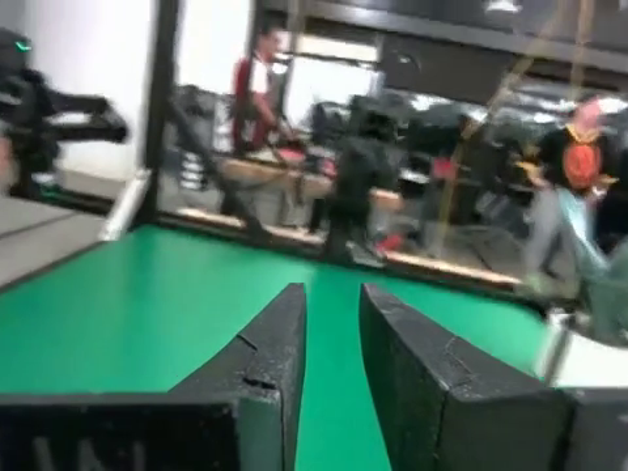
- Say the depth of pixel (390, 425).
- Approx. 0.085 m
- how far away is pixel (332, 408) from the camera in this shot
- Approx. 0.392 m
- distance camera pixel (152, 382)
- Approx. 0.374 m
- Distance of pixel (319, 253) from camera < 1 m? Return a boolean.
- True
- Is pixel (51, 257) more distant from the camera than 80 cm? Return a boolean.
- False
